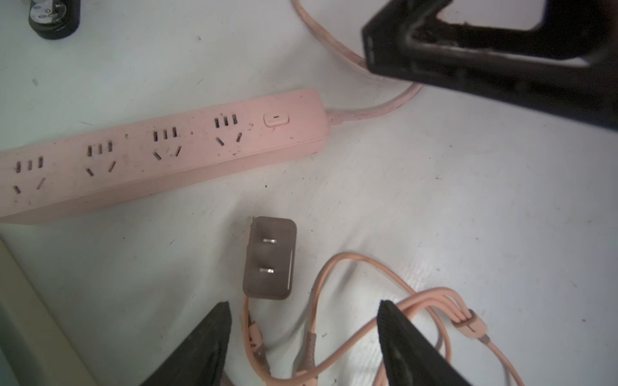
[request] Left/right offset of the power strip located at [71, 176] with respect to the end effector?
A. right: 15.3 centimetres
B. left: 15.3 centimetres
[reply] B
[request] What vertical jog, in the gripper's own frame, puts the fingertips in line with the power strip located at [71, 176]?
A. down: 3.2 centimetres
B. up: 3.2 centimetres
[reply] B
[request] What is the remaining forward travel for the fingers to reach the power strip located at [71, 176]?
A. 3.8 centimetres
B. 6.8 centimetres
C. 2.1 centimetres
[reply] B
